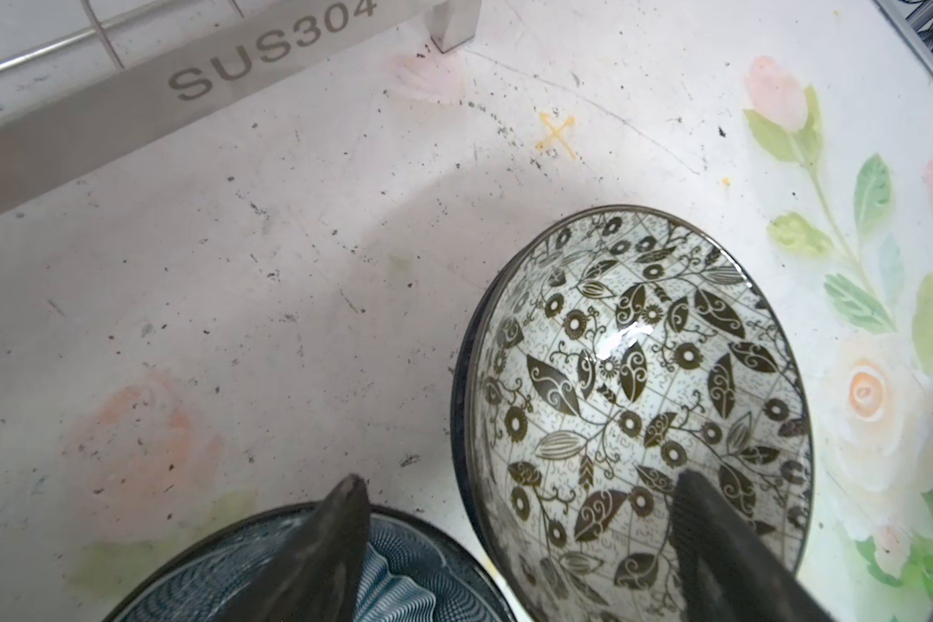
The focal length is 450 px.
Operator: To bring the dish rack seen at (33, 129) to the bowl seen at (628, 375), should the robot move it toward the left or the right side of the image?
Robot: right
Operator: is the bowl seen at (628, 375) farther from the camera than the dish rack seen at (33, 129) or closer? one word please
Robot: farther
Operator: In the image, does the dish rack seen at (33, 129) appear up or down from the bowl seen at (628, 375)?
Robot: up
